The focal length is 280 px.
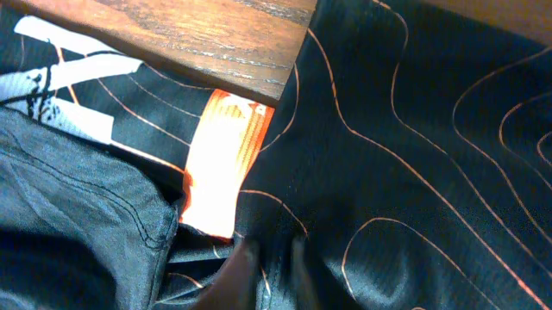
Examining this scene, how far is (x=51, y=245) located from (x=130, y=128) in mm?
68

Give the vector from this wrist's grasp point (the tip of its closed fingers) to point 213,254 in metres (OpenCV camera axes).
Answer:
(-0.024, 0.005, 0.016)

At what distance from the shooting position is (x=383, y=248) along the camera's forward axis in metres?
0.09

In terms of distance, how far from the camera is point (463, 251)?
0.09m

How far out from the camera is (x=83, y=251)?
119mm

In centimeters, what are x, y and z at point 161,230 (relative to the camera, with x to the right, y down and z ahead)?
(-4.0, 2.7, 9.9)

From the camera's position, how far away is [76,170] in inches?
4.08

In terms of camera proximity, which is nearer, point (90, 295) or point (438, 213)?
point (438, 213)

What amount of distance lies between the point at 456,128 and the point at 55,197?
0.15 meters

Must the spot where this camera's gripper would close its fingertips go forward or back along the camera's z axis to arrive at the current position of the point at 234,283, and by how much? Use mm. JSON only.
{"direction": "back", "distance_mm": 33}

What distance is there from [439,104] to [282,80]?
0.06 metres

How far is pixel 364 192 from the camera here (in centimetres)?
9.5

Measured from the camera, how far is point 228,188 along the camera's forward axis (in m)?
0.10

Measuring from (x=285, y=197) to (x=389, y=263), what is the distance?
3.9 cm

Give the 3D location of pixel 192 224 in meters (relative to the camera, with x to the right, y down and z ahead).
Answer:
(-0.032, 0.028, 0.111)

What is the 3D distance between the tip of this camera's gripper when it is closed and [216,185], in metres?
0.03

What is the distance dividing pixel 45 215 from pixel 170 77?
0.257 feet

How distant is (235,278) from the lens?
0.06m

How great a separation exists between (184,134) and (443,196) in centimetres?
9.2

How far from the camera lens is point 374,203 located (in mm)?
94

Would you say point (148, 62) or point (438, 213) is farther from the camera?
point (148, 62)

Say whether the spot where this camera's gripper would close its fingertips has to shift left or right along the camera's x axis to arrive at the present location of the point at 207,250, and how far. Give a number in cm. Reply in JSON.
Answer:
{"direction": "left", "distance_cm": 2.6}

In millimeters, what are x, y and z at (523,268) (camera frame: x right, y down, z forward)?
(74, 34, 83)

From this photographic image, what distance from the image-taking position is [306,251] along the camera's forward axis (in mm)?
78
